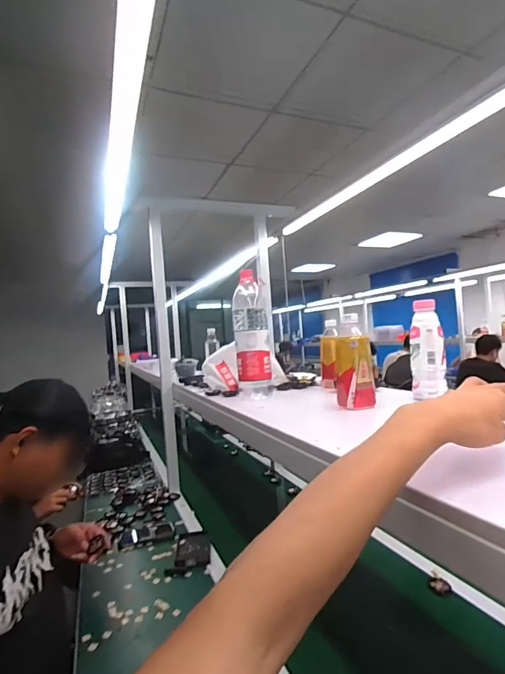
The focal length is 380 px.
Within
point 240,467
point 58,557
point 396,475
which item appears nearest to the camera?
point 396,475

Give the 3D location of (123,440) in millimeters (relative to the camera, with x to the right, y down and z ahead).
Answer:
(-597, 481, 1778)

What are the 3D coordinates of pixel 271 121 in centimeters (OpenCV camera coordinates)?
(10.1, -116.4, 207.1)

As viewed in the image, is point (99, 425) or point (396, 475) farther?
point (99, 425)

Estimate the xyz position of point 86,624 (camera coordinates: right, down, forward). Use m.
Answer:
(-0.341, 0.591, 0.788)

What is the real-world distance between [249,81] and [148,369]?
155.8 centimetres

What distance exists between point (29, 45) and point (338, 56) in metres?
1.90

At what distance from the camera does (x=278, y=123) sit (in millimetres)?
2089

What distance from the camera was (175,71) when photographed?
1655 mm

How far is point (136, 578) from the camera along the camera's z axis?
0.93 meters

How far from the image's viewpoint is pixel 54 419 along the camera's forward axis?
0.83 meters

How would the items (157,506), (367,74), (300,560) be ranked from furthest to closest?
(367,74), (157,506), (300,560)

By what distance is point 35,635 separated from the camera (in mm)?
722

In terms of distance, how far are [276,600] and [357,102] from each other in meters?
2.31

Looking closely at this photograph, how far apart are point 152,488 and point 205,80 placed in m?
1.78

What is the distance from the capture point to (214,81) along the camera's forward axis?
1.78 metres

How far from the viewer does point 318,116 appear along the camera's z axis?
2076 millimetres

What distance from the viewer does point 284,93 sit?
6.276 ft

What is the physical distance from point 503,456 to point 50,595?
885 millimetres

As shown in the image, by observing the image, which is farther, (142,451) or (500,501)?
(142,451)

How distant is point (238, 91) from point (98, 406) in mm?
2163

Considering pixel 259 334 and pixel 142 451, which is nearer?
pixel 259 334

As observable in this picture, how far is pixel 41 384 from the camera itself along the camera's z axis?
86.0 cm
